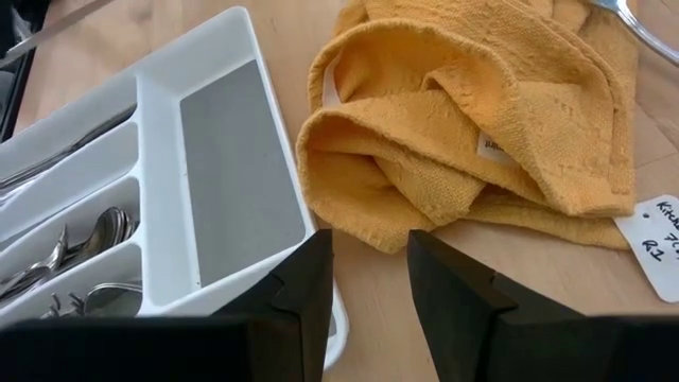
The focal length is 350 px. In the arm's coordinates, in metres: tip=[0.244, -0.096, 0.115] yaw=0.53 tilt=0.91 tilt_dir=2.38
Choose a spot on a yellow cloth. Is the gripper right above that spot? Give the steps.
Yellow cloth: at (411, 181)
Going straight down, the gripper lands at: (418, 312)
Error right in the image ≈ 0.008 m, after correcting for the viewing angle (in raw pixels, the point is left of the landing spot)
Error up in the image ≈ 0.064 m
Image right, in the arm's axes = (cos(yaw), sin(yaw)) = (cos(0.53), sin(0.53)) = (0.863, 0.506)
Image up, in the arm's axes = (-sin(yaw), cos(yaw)) = (-0.506, 0.863)
Move = error right × image right + error up × image up = 0.008 × (0.863, 0.506) + 0.064 × (-0.506, 0.863) = (-0.025, 0.059) m
Goal = tip + move = (0.244, -0.096) + (-0.025, 0.059) = (0.219, -0.037) m
Distance to move = √((-0.025)² + 0.059²) = 0.064 m
Lined up (within 0.02 m)? 0.064 ≥ 0.02, so no
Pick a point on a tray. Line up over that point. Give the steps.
Tray: at (192, 165)
Going straight down, the gripper lands at: (418, 312)
Error right in the image ≈ -0.191 m
Error up in the image ≈ 0.140 m
Image right, in the arm's axes = (cos(yaw), sin(yaw)) = (cos(0.53), sin(0.53)) = (0.863, 0.506)
Image up, in the arm's axes = (-sin(yaw), cos(yaw)) = (-0.506, 0.863)
Move = error right × image right + error up × image up = -0.191 × (0.863, 0.506) + 0.140 × (-0.506, 0.863) = (-0.236, 0.024) m
Goal = tip + move = (0.244, -0.096) + (-0.236, 0.024) = (0.008, -0.072) m
Distance to move = √((-0.236)² + 0.024²) = 0.237 m
Already lined up (within 0.02 m)? 0.237 ≥ 0.02, so no
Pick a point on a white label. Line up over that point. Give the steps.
White label: at (649, 228)
Going straight down, the gripper lands at: (418, 312)
Error right in the image ≈ 0.125 m
Error up in the image ≈ 0.035 m
Image right, in the arm's axes = (cos(yaw), sin(yaw)) = (cos(0.53), sin(0.53)) = (0.863, 0.506)
Image up, in the arm's axes = (-sin(yaw), cos(yaw)) = (-0.506, 0.863)
Move = error right × image right + error up × image up = 0.125 × (0.863, 0.506) + 0.035 × (-0.506, 0.863) = (0.090, 0.093) m
Goal = tip + move = (0.244, -0.096) + (0.090, 0.093) = (0.334, -0.003) m
Distance to move = √(0.090² + 0.093²) = 0.129 m
Already lined up (within 0.02 m)? 0.129 ≥ 0.02, so no
